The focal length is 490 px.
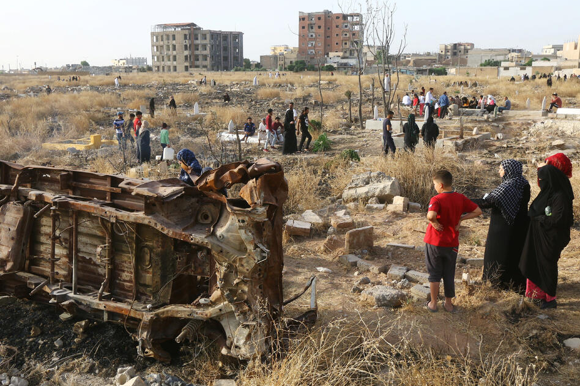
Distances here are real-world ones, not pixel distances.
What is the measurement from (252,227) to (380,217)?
210 inches

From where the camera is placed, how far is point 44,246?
5283mm

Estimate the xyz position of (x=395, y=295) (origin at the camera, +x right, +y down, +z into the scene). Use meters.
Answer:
(1.18, 1.15, 5.42)

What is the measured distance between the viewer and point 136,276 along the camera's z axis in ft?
15.3

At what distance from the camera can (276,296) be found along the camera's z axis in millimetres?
4379

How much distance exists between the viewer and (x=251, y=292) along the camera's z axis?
13.5 feet

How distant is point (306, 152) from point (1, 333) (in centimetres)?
1167

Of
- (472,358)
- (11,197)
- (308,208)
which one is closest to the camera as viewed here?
(472,358)

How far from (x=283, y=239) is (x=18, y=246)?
3.88 m

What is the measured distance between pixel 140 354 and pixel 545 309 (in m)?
4.27

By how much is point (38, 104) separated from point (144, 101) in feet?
20.8

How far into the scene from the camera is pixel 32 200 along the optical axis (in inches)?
207

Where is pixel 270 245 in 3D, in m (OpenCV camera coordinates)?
(-0.17, 0.46, 4.21)

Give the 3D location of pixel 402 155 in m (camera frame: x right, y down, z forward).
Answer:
(2.55, -0.84, 11.01)

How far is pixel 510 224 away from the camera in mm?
5518

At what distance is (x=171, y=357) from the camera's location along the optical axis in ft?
14.8

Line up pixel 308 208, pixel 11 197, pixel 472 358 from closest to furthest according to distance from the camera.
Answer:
1. pixel 472 358
2. pixel 11 197
3. pixel 308 208

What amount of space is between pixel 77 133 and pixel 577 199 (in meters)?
18.7

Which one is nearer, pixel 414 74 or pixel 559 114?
pixel 559 114

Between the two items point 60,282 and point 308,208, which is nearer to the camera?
point 60,282

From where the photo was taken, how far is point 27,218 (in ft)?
17.1

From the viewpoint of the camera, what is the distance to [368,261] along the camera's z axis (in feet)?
22.6

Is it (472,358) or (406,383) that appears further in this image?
(472,358)
